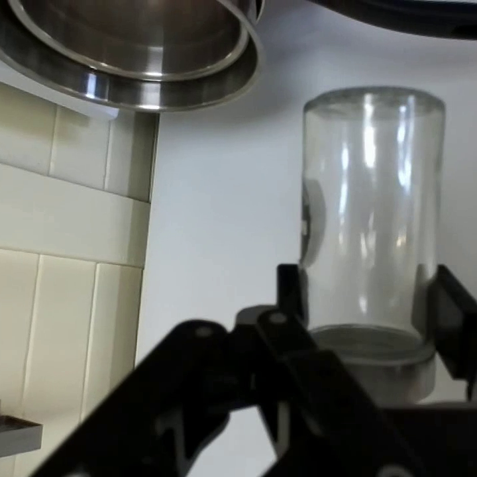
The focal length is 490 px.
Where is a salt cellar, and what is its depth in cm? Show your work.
Location: (371, 212)
Endpoints: (301, 242), (436, 248)
Span in the image = sqrt((436 - 301)**2 + (248 - 242)**2) = 135 px
Actual span ~ 4.2 cm
Depth = focal length * actual span / span in the image = 490 * 4.2 / 135 = 15.2 cm
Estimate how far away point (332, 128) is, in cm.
15.0
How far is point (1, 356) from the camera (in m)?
0.574
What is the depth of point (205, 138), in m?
0.648
